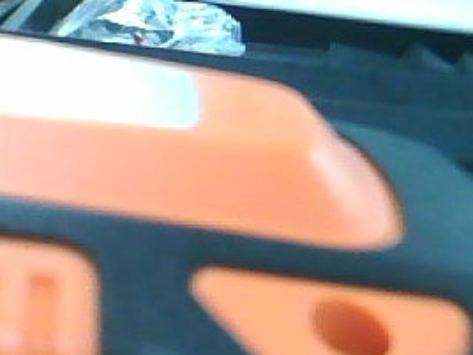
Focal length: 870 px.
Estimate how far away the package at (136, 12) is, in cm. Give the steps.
Real size ~ 26.6 cm
Edges: (79, 6), (237, 23)
Apparent size = sqrt((237 - 79)**2 + (23 - 6)**2) = 159 px
Distance from the camera = focal length * real size / apparent size = 870 * 26.6 / 159 = 145.5 cm
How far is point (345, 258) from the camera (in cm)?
6.6
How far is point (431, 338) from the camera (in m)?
0.061
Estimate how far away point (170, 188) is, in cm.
7.1
